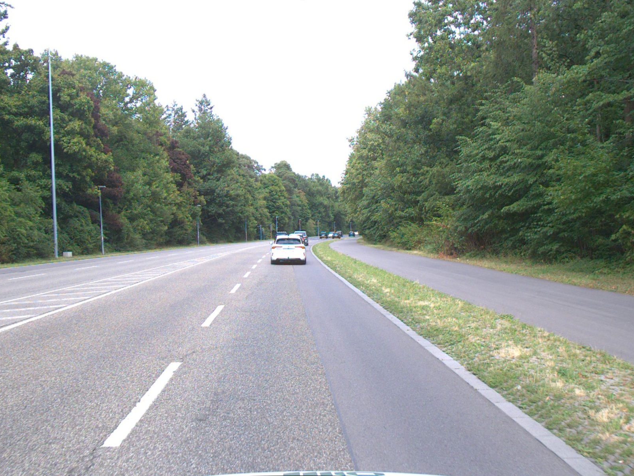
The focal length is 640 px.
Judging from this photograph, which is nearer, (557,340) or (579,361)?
(579,361)

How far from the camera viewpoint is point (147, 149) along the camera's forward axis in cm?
6915

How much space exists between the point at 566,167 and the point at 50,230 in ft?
119

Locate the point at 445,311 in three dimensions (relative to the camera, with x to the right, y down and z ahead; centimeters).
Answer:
(243, 131, 1215)

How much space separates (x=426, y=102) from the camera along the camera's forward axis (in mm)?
48248

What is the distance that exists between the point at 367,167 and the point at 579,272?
60.8 meters

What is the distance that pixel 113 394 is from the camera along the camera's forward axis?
6113 millimetres

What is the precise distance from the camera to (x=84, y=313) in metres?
12.2

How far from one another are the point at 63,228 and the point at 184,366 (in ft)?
149

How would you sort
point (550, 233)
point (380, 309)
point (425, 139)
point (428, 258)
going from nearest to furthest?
point (380, 309) → point (550, 233) → point (428, 258) → point (425, 139)

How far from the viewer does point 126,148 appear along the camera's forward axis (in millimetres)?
78260

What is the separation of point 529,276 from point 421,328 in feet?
35.1

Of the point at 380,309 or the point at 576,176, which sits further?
the point at 576,176

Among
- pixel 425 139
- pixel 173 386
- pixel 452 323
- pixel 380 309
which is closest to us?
pixel 173 386

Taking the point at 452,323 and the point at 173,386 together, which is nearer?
the point at 173,386

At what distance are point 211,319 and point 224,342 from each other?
2349 millimetres

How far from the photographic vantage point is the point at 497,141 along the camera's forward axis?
2804 cm

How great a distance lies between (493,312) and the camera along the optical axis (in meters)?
11.9

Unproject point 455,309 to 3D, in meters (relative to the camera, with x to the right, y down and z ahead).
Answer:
(2.60, 1.30, 12.16)

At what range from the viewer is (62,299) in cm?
1477

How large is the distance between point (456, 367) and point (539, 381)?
3.58ft

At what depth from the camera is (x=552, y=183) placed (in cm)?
2082

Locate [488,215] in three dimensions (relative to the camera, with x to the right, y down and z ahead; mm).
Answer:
(7340, -897, 27632)
